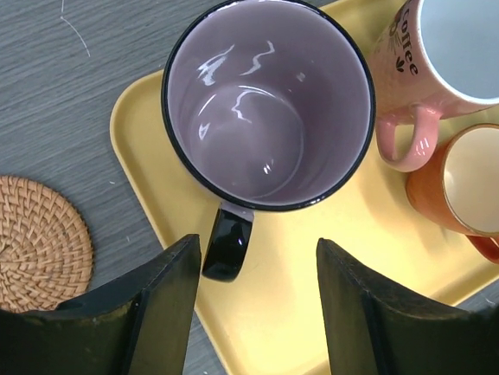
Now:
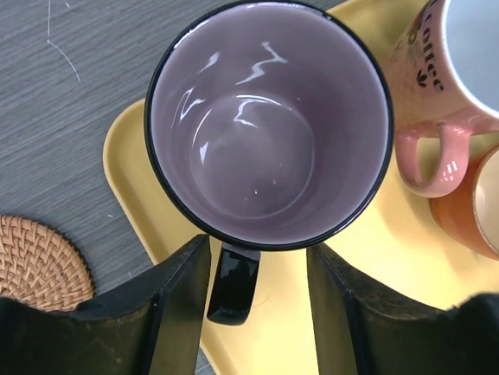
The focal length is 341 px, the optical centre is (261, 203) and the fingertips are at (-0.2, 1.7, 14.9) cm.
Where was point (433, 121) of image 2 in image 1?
[409, 104]
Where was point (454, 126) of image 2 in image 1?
[427, 107]
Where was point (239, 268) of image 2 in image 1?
[233, 233]
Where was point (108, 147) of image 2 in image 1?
[115, 118]
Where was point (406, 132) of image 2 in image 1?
[386, 118]
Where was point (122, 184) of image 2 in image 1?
[126, 153]
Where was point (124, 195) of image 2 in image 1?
[129, 163]
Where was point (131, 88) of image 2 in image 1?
[137, 66]
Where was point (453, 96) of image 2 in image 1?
[426, 79]
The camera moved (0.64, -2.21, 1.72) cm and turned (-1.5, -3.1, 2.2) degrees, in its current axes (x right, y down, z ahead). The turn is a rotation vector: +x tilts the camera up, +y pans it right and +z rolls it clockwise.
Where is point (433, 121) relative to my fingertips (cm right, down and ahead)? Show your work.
Match in image 1: (409, 104)
Lens distortion: small
Without the rotation = (409, 104) rotated by (1.5, 3.1, -2.2) degrees = (429, 85)
Disparity in y = 85 − 121 = -36 px
Pixels from centre = 85 − 203 = -118 px
Depth = (focal length × move down − pixels from centre × move ahead) / disparity = (341 × (-2.21) − (-118) × 1.72) / (-36) = (-753.61 − (-202.96)) / (-36) = -550.65 / (-36) = 15.3 cm
Right of the camera = (x − centre x) × depth / focal length = (433 − 261) × 15.3 / 341 = 7.7 cm
Down from the camera = (y − centre y) × depth / focal length = (121 − 203) × 15.3 / 341 = -3.7 cm
Offset = (right, down, depth) − fingertips = (7.7, -3.7, 15.3) − (-0.2, 1.7, 14.9) = (7.9, -5.4, 0.4) cm
Between the fingers? no
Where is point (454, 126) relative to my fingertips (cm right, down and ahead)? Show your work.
Match in image 1: (427, 107)
Lens distortion: small
Without the rotation = (427, 107) rotated by (1.5, 3.1, -2.2) degrees = (448, 87)
Disparity in y = 87 − 126 = -39 px
Pixels from centre = 87 − 203 = -116 px
Depth = (focal length × move down − pixels from centre × move ahead) / disparity = (341 × (-2.21) − (-116) × 1.72) / (-39) = (-753.61 − (-199.52)) / (-39) = -554.09 / (-39) = 14.2 cm
Right of the camera = (x − centre x) × depth / focal length = (454 − 261) × 14.2 / 341 = 8.0 cm
Down from the camera = (y − centre y) × depth / focal length = (126 − 203) × 14.2 / 341 = -3.2 cm
Offset = (right, down, depth) − fingertips = (8.0, -3.2, 14.2) − (-0.2, 1.7, 14.9) = (8.2, -4.9, -0.7) cm
Between the fingers? no
